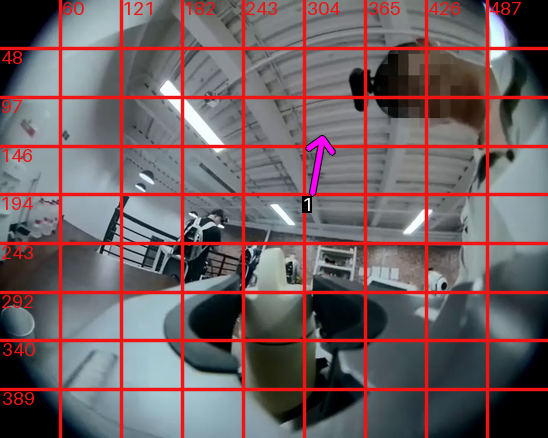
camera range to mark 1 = 5.5 ft
